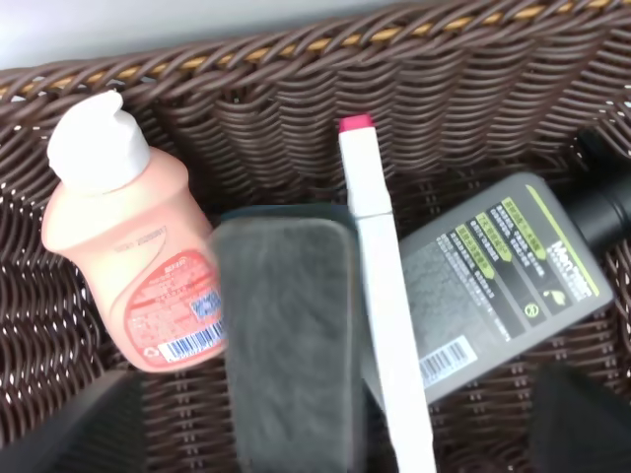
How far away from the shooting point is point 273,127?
0.247 meters

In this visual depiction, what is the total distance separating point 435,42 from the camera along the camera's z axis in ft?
0.716

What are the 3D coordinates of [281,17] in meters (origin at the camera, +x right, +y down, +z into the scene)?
(-0.014, -0.089, 0.249)

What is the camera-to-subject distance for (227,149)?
0.839 ft

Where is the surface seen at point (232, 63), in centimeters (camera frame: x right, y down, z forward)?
(-3.0, -6.2, 21.9)

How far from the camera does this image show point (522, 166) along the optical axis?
280mm

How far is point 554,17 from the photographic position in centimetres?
21.6

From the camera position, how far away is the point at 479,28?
21.8cm

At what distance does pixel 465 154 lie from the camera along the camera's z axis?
0.903 feet

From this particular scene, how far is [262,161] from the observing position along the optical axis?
0.266 m
